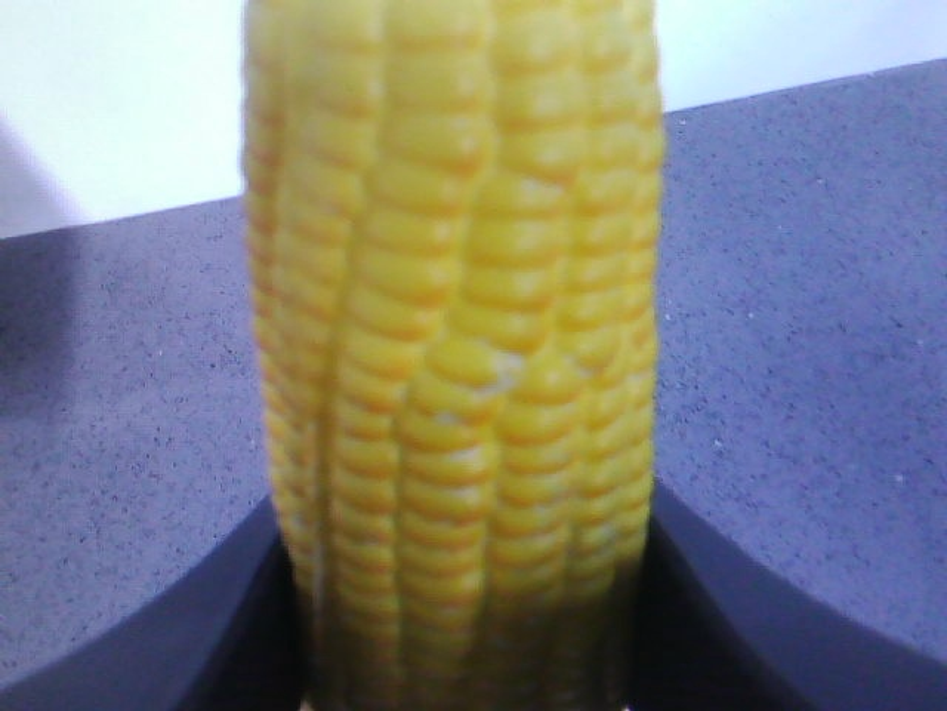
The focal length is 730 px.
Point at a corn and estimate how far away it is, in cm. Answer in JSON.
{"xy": [452, 159], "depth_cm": 7.2}
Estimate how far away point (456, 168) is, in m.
0.073
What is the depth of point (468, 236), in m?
0.075
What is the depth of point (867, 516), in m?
0.393
